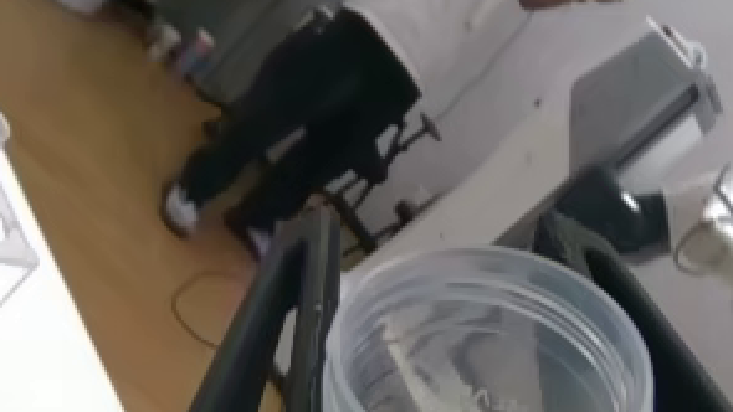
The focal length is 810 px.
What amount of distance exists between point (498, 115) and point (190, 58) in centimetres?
130.3

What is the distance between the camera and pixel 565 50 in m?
3.362

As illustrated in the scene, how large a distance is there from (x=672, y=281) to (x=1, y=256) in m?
2.987

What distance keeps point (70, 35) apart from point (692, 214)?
2151 millimetres

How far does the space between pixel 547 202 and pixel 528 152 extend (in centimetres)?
13.8

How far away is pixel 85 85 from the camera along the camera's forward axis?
266.7cm

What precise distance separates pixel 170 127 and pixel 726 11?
212.7cm

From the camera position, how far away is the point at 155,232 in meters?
2.269

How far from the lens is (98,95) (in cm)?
268.4

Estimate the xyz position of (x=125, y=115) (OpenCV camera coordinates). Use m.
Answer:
(-0.798, -0.296, 2.721)

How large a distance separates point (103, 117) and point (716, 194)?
184.8 centimetres

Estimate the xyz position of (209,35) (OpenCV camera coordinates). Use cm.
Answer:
(-66.0, -71.2, 349.6)

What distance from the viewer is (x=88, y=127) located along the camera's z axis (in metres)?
2.433

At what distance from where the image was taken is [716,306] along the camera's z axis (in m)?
2.916

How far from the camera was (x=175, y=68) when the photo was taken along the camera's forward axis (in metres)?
3.421

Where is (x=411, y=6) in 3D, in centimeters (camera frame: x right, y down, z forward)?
(12.3, -53.6, 224.0)

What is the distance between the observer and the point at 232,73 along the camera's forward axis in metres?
3.503

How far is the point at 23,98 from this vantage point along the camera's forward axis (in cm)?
228.4
